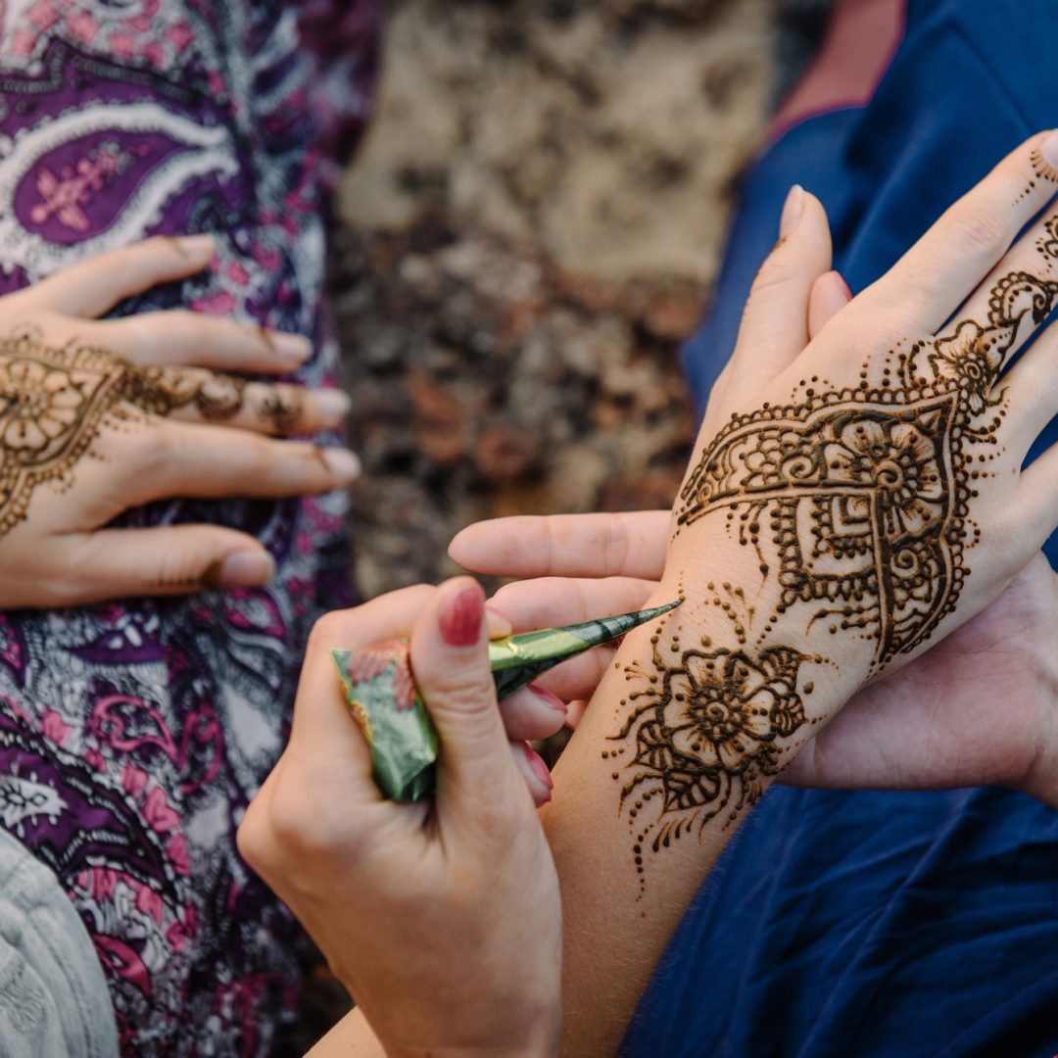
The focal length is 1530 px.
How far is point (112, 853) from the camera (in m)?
0.55
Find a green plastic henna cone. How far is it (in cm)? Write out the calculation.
Pixel: (408, 710)
Opposite edges: (362, 729), (680, 599)
Span in pixels = sqrt((680 - 362)^2 + (729 - 599)^2) = 344 px
True span ≈ 10.0 cm
Distance from the camera = focal length * true span / span in pixels = 1530 * 10.0 / 344 = 44.5 cm
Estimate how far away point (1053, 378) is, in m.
0.52
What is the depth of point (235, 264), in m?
0.66
